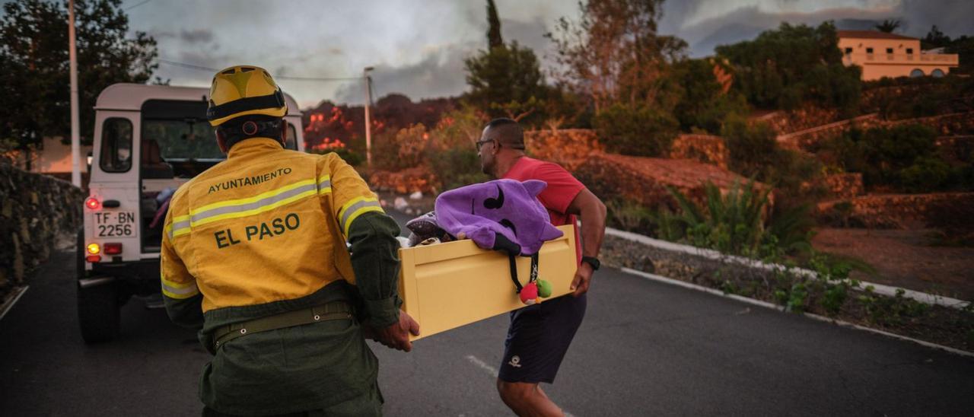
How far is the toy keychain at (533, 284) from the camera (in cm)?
237.1
